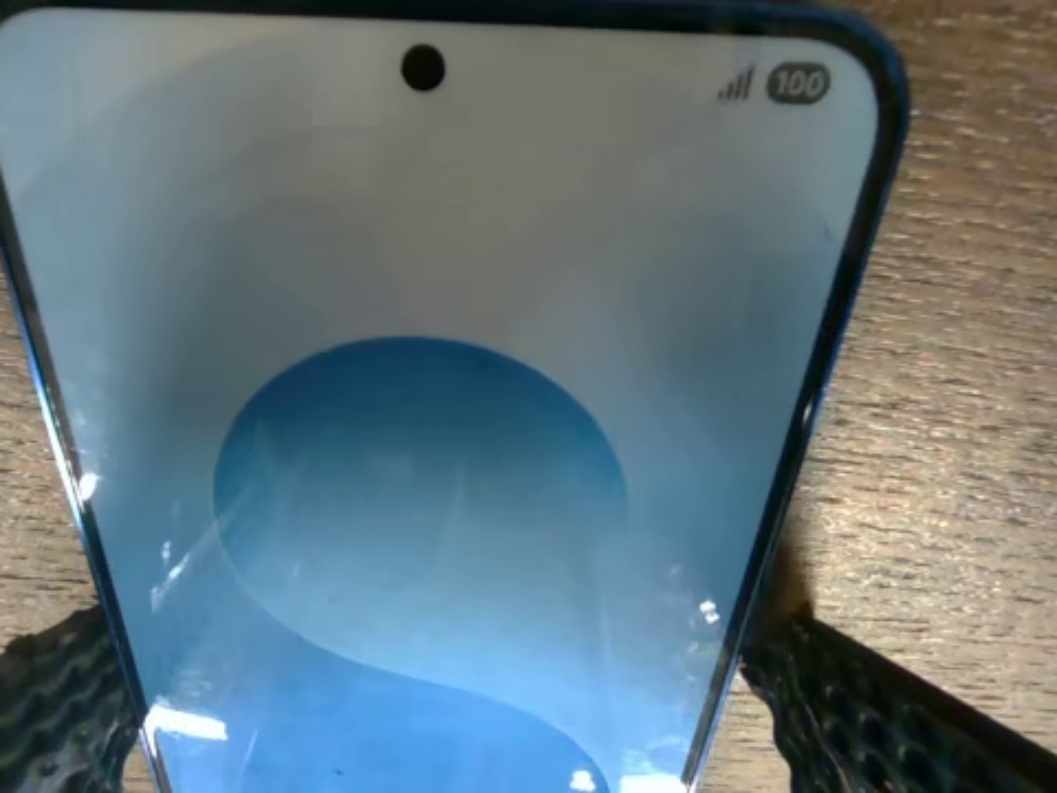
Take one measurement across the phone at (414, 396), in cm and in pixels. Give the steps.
True span ≈ 8.4 cm
Edge pixels: (40, 396), (820, 396)
Apparent span = 820 - 40 = 780 px
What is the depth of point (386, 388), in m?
0.072
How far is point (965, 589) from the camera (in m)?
0.095
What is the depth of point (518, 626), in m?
0.085
